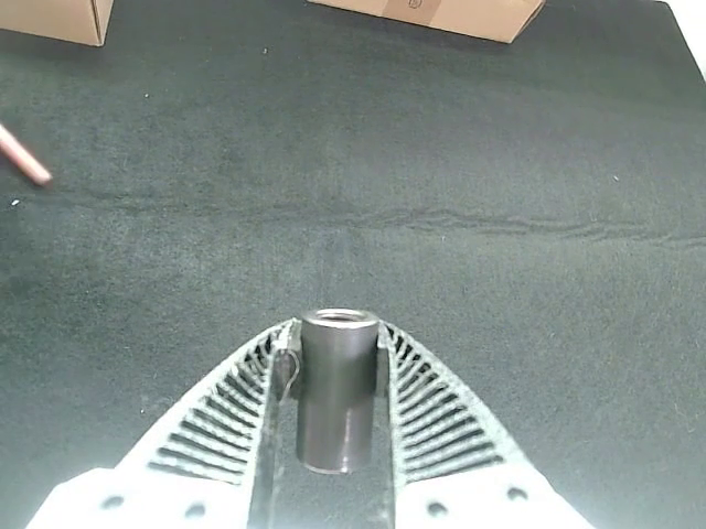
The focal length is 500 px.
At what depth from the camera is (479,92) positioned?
0.409m

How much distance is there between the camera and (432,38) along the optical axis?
41.8 centimetres

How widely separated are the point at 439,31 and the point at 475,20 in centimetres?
3.1

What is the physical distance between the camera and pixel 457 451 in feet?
0.287

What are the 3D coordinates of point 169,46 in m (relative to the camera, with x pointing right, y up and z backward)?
(-0.131, 0.146, -0.334)

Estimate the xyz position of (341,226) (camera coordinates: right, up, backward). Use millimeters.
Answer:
(-15, 25, -317)

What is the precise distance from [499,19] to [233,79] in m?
0.228

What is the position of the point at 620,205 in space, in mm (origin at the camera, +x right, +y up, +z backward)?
(206, 48, -404)

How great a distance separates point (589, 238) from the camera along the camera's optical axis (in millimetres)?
378

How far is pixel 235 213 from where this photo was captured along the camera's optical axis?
0.979 feet

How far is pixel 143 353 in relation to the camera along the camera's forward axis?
9.90 inches

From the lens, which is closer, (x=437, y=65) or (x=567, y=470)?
(x=567, y=470)

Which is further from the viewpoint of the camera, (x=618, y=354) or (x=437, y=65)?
(x=437, y=65)

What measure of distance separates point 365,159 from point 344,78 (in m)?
0.071

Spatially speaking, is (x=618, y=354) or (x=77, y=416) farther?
(x=618, y=354)

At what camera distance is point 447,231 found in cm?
34.1

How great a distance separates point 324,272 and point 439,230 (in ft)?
0.293

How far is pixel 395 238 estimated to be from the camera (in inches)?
12.82

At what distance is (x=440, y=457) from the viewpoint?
86 mm

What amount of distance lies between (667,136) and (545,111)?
13.2 cm

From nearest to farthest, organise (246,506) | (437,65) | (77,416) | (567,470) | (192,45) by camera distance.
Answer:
1. (246,506)
2. (77,416)
3. (567,470)
4. (192,45)
5. (437,65)

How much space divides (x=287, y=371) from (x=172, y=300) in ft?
0.562

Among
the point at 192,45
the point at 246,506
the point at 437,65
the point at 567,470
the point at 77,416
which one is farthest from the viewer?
the point at 437,65
